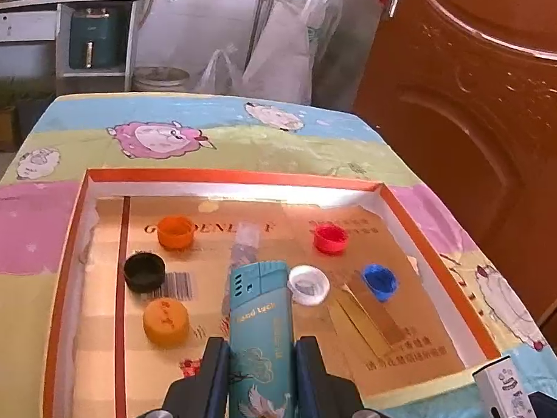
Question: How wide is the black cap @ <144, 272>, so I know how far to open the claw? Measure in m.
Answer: It measures about 0.030 m.

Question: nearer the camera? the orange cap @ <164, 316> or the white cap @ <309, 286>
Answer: The orange cap, by the look of it.

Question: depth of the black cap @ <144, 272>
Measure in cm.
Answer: Close to 25.3 cm.

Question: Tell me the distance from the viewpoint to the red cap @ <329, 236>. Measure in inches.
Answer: Depth: 13.0 in.

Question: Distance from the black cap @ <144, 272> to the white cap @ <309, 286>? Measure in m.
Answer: It comes to 0.120 m.

